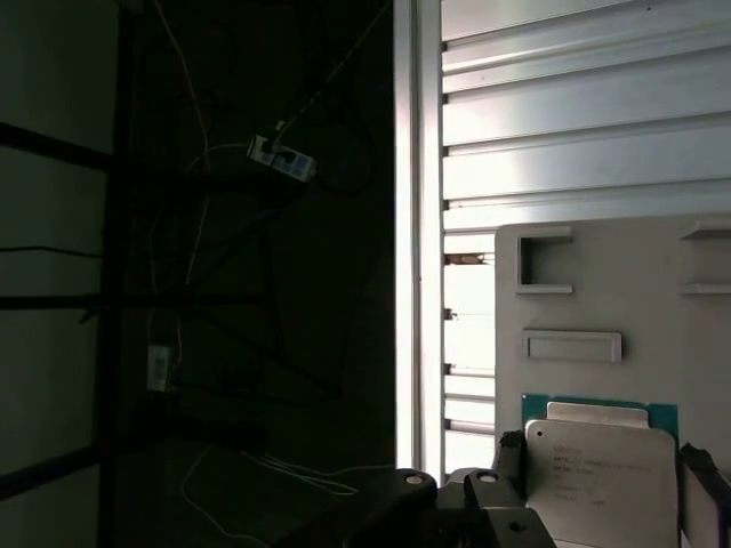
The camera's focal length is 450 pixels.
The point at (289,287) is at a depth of 131 cm.
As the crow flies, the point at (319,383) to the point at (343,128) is 71 cm.
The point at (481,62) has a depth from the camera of 31 cm.
